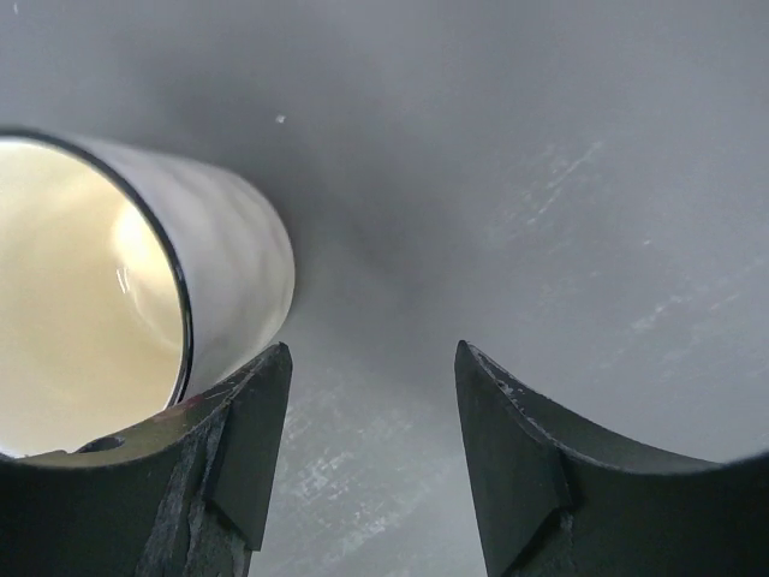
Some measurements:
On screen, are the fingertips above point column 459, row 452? yes
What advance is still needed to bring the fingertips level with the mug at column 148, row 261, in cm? around 5.4 cm
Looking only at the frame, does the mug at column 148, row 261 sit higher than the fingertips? yes
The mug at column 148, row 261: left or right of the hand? left
